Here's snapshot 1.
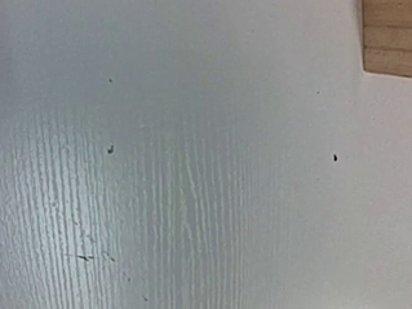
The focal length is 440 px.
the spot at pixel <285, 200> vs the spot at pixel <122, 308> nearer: spot at pixel <122, 308>
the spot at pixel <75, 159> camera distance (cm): 22
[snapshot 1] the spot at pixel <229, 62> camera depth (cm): 26
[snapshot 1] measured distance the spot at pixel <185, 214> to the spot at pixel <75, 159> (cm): 8
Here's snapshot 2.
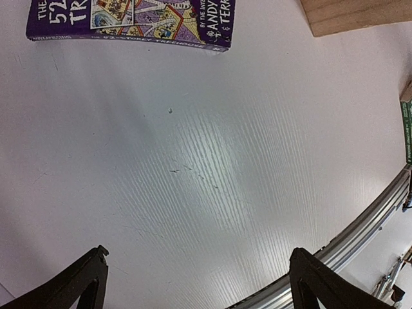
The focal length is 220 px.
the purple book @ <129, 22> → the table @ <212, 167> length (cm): 17
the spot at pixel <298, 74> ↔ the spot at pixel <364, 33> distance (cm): 20
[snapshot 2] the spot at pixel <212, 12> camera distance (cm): 18
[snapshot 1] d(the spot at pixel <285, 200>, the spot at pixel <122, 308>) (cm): 14
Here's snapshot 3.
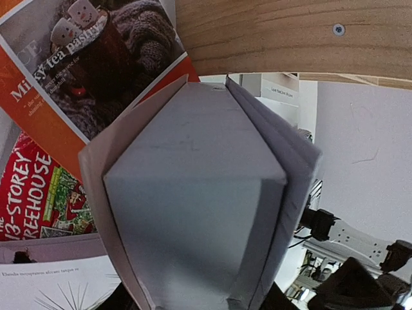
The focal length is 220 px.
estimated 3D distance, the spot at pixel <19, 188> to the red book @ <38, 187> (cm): 2
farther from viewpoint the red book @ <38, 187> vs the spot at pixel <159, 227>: red book @ <38, 187>
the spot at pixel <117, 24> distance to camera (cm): 16
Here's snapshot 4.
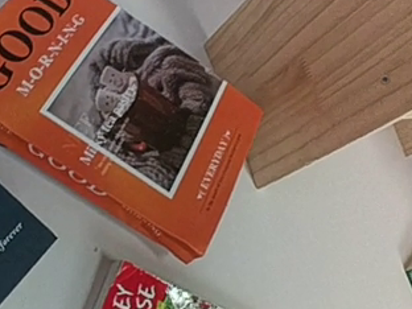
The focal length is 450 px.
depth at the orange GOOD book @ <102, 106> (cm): 38
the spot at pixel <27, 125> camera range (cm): 34
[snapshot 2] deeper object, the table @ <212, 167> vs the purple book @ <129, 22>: table
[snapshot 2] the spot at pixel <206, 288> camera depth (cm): 28
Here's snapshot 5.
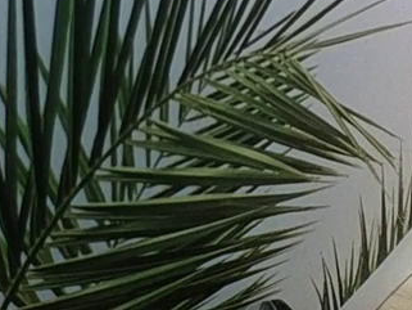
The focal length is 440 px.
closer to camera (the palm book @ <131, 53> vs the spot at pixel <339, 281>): palm book @ <131, 53>
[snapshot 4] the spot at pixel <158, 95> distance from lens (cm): 41
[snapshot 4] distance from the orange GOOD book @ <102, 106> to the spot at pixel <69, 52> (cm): 6
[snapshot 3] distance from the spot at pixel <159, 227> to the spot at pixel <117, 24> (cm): 18
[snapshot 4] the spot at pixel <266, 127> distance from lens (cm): 51
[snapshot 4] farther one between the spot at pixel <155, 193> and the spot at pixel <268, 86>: spot at pixel <268, 86>
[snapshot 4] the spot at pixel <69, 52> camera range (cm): 38
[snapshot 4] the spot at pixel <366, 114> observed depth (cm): 41
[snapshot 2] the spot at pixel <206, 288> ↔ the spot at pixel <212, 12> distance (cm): 35
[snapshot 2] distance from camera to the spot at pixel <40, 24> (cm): 14
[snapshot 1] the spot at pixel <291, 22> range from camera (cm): 28
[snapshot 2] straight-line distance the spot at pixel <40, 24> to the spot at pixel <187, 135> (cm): 18
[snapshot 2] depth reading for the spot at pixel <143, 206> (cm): 23
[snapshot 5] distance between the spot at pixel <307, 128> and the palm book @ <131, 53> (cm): 5
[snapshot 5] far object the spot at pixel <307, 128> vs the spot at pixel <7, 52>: spot at pixel <307, 128>
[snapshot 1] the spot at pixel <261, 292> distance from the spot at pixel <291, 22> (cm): 19
